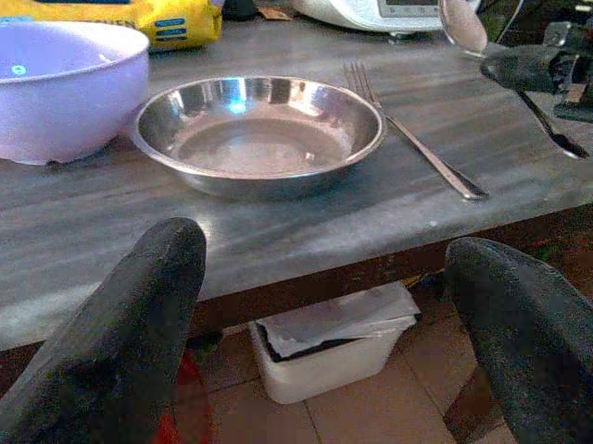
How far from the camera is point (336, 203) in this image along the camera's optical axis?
222mm

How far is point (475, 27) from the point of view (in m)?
0.32

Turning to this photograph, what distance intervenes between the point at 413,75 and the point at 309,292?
12.67 inches

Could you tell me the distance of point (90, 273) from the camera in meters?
0.17

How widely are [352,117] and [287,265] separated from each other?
0.447 feet

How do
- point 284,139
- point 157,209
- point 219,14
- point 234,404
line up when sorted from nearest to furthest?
point 157,209, point 284,139, point 219,14, point 234,404

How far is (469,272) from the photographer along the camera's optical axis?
9.1 centimetres

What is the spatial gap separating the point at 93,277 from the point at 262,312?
83 millimetres

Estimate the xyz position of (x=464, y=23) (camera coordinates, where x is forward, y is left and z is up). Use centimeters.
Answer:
(32.0, -14.3, 17.1)

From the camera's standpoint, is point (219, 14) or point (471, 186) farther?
point (219, 14)

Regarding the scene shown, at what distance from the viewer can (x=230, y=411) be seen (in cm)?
83.4

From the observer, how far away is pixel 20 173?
23.5cm

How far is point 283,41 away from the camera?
52.6 centimetres

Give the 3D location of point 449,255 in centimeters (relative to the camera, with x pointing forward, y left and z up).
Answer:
(10.1, -4.1, -0.9)

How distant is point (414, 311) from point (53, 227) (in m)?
0.68

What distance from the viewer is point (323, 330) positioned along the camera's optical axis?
70.4cm

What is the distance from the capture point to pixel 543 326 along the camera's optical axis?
0.07 m

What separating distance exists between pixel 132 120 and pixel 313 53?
317 millimetres

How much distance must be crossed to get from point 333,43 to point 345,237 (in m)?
0.42

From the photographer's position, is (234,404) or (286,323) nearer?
(286,323)

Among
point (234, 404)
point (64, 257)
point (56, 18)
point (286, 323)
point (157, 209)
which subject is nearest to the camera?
point (64, 257)

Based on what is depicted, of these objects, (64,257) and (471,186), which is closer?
(64,257)

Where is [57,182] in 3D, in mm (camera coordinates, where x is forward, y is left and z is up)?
(229, 146, 24)
